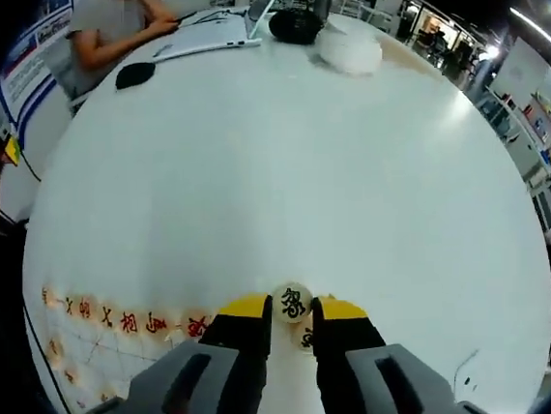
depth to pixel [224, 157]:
19.7 cm
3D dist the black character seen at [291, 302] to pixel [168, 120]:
24.9 cm
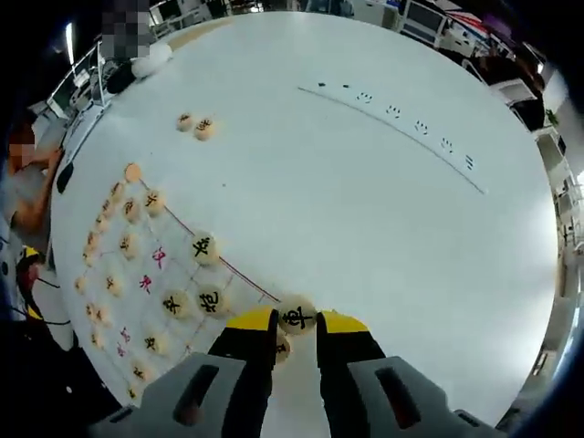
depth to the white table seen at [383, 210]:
16.1 cm
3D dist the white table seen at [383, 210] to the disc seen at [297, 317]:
11.7 cm
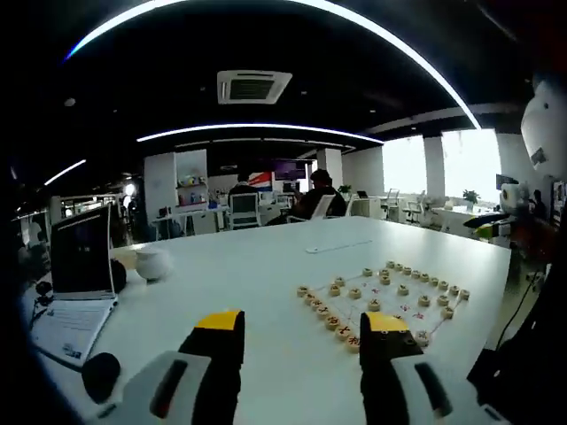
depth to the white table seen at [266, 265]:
56.1 cm
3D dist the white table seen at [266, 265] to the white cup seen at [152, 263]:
35.7 cm
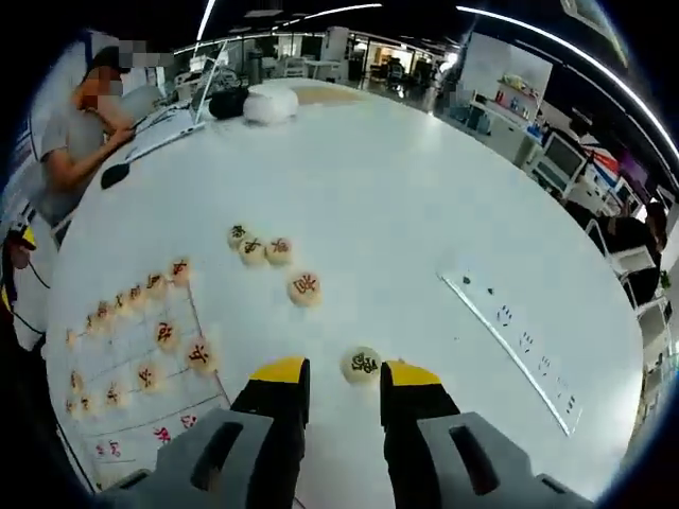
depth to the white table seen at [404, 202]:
28.9 cm
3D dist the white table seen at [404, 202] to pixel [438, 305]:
15.3 cm
